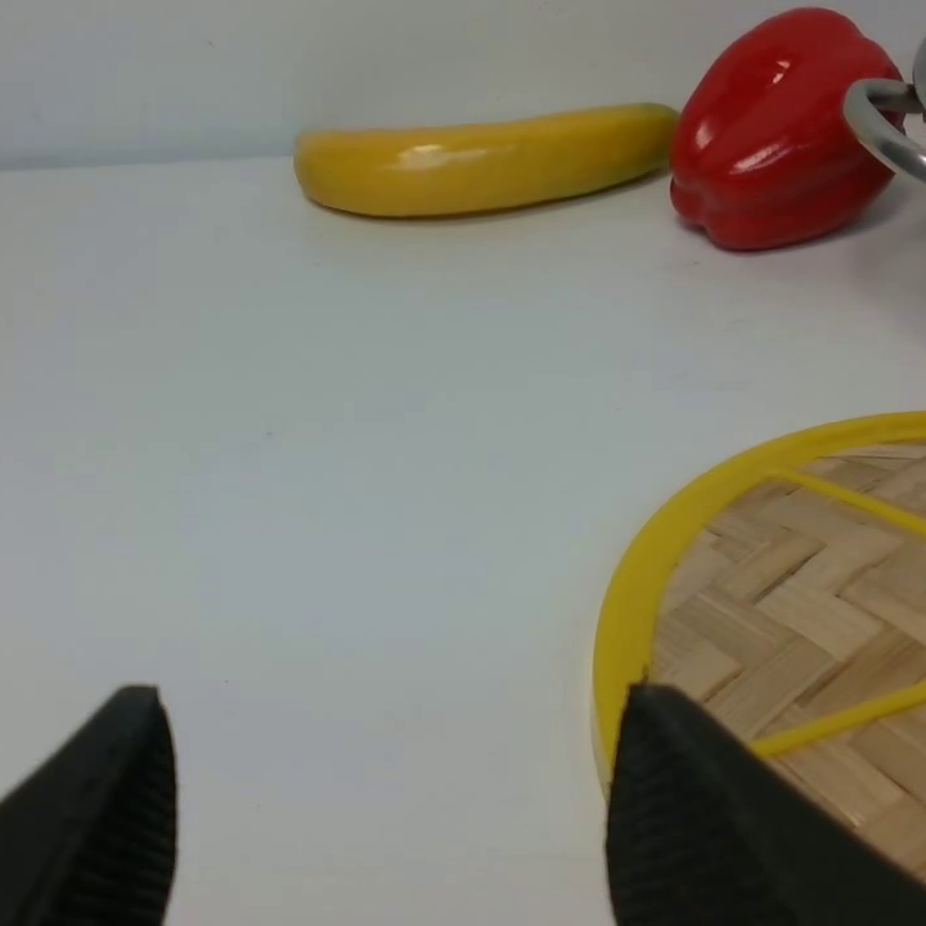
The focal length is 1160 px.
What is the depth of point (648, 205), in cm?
49.2
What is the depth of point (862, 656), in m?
0.274
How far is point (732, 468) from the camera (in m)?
0.340
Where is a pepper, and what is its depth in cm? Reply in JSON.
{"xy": [778, 178], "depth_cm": 41.8}
